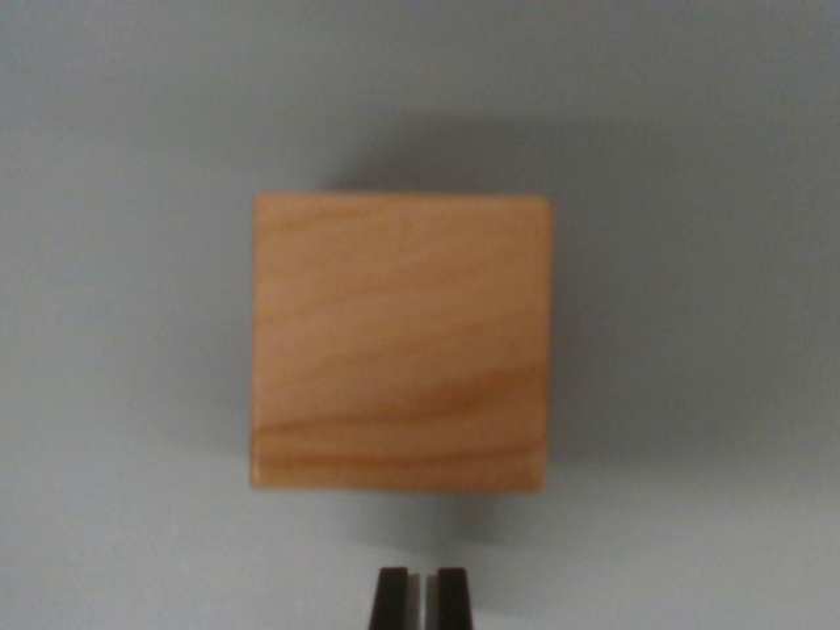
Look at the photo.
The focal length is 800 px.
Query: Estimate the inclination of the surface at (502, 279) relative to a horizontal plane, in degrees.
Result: roughly 1 degree
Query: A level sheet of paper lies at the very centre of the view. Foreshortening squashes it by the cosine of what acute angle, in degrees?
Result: roughly 4 degrees
